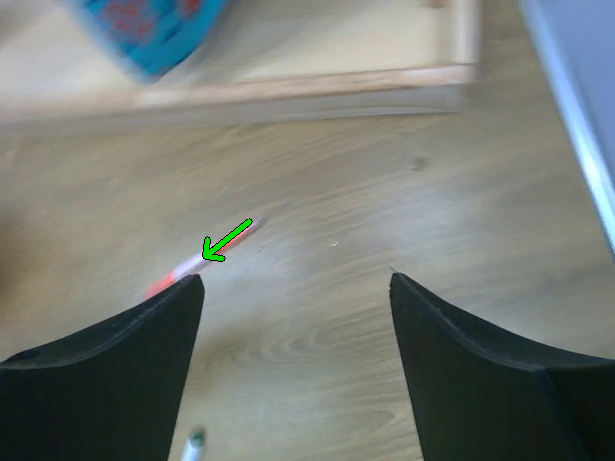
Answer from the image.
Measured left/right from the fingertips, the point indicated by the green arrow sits 0.094 meters left.
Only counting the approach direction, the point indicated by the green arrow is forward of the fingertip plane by 0.140 meters.
